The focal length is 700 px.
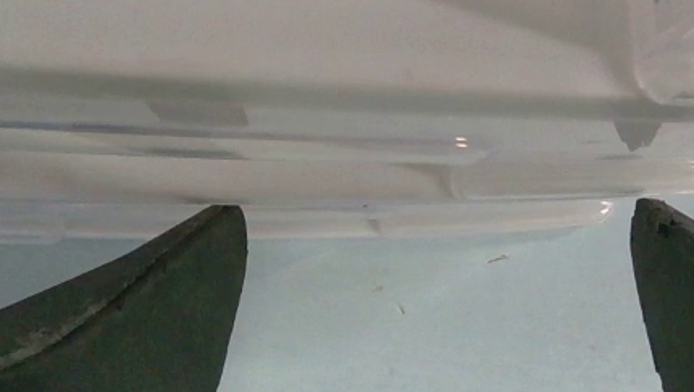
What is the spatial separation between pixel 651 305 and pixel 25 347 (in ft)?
0.35

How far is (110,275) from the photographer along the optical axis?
0.11 metres

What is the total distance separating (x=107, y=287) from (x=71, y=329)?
0.57 inches

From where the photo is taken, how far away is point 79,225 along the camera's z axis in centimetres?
19.0

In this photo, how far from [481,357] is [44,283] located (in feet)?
0.39

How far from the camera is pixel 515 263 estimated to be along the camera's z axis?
21.0 centimetres

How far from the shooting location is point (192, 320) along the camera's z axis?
4.97 inches

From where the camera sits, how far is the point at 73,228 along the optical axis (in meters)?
0.19

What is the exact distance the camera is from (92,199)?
0.627 ft

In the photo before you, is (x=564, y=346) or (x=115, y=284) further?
(x=564, y=346)

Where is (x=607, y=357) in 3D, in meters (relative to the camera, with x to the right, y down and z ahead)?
(0.081, 0.050, 0.210)

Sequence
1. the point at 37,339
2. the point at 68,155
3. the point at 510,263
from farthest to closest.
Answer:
the point at 510,263, the point at 68,155, the point at 37,339

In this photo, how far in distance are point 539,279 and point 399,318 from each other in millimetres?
46

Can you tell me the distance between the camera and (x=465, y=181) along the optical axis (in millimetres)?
207

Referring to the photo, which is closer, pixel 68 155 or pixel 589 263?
pixel 68 155

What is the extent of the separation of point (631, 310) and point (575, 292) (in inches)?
0.82

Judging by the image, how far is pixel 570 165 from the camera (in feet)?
0.70

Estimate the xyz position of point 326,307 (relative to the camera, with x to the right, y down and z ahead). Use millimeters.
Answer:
(-5, 30, 197)

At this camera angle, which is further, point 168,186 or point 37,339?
point 168,186

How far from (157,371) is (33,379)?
0.107 ft

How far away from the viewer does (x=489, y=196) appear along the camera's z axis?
0.21 meters

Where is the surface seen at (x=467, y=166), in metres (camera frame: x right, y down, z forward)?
(0.036, -0.009, 0.206)

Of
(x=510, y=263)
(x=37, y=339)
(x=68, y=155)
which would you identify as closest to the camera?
(x=37, y=339)
